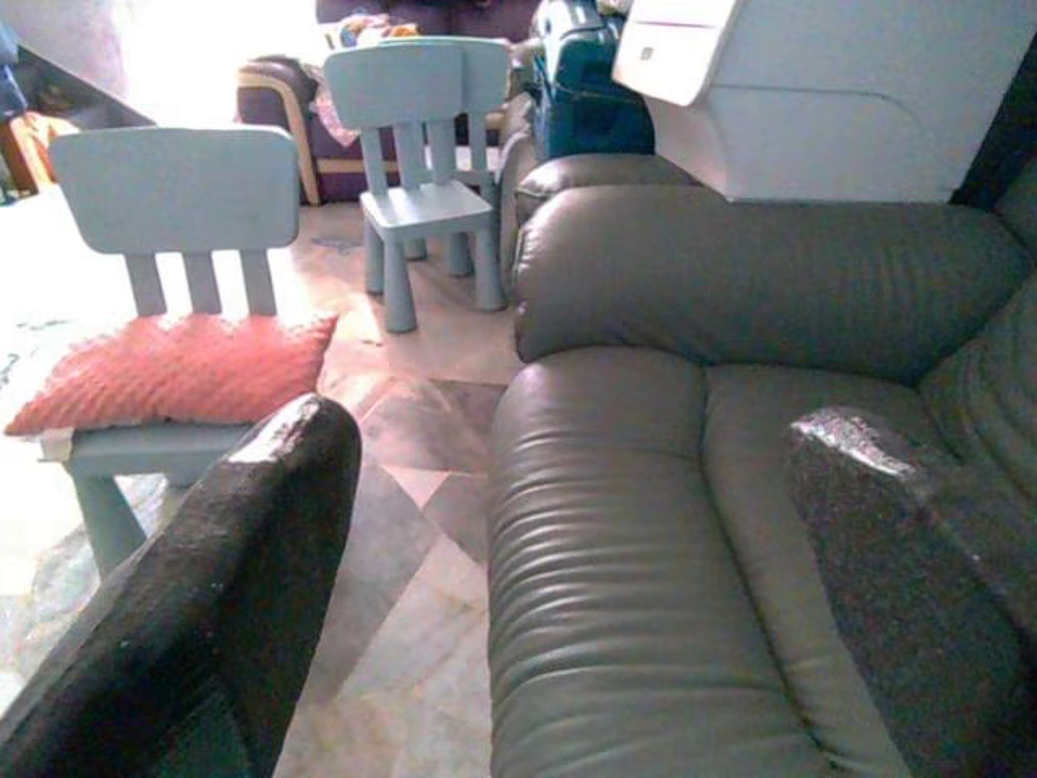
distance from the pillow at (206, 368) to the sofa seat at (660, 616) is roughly 743 millimeters
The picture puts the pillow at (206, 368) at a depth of 962 millimeters.
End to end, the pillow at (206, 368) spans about 397 millimeters.
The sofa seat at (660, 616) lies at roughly 531 millimeters from the camera.
